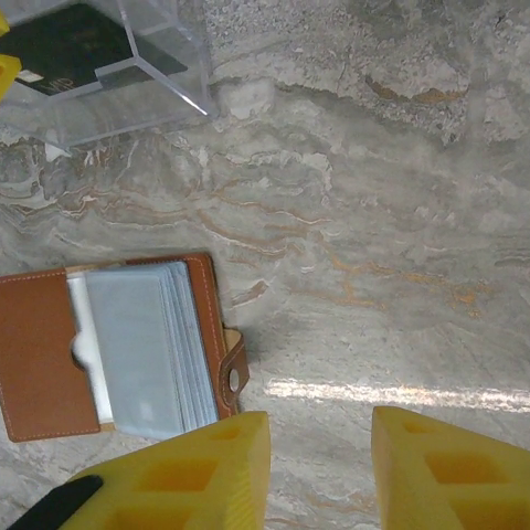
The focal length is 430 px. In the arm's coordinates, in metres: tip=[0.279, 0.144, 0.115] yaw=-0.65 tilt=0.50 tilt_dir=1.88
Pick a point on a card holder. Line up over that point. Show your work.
Card holder: at (23, 309)
Going straight down, the gripper lands at: (416, 310)
Offset right in the image ≈ -0.225 m
Offset up in the image ≈ -0.013 m
Image right, in the arm's axes = (cos(yaw), sin(yaw)) = (cos(-0.65), sin(-0.65)) = (0.796, -0.605)
Image up, in the arm's axes = (-sin(yaw), cos(yaw)) = (0.605, 0.796)
Move = offset right × image right + offset up × image up = -0.225 × (0.796, -0.605) + (-0.013) × (0.605, 0.796) = (-0.187, 0.126) m
Goal = tip + move = (0.279, 0.144) + (-0.187, 0.126) = (0.092, 0.270) m
Length of the move = √((-0.187)² + 0.126²) = 0.225 m
Lined up before the move (within 0.02 m)? 0.225 ≥ 0.02, so no
